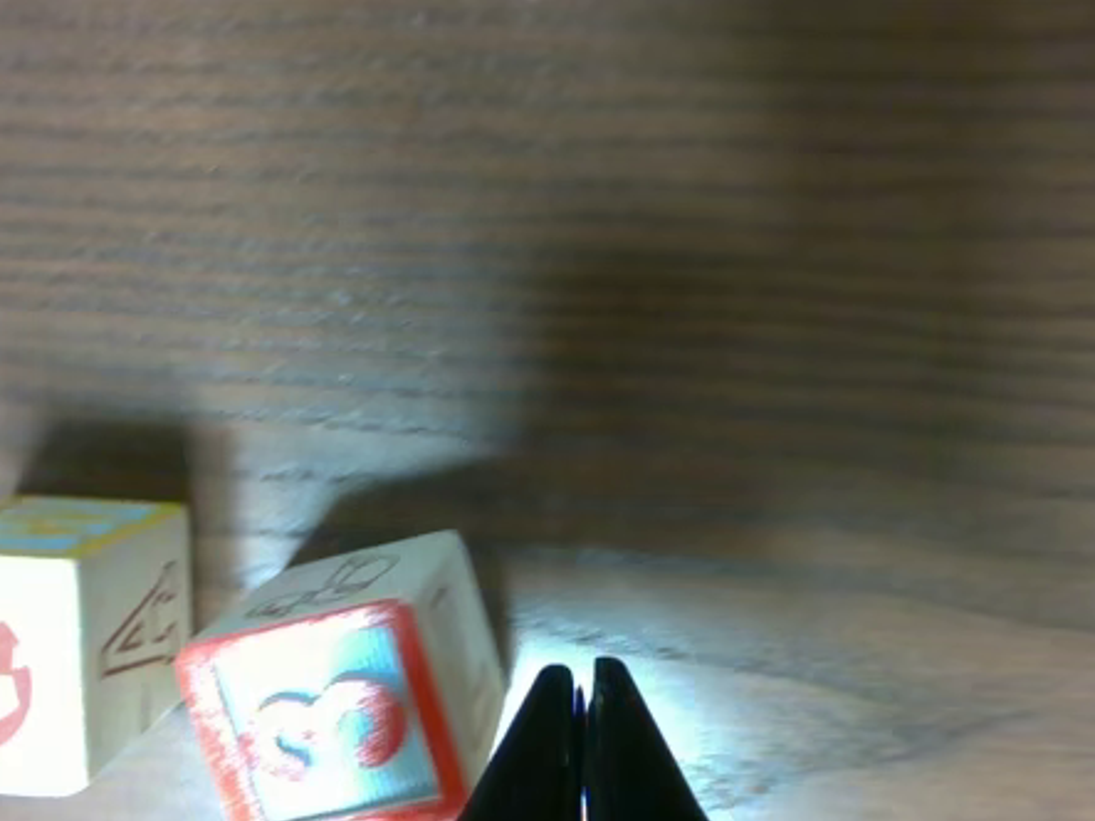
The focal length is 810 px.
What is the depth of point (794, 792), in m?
0.12
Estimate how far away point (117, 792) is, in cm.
13.1
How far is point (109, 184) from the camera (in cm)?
11.8
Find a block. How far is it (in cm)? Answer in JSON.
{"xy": [13, 604], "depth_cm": 9.6}
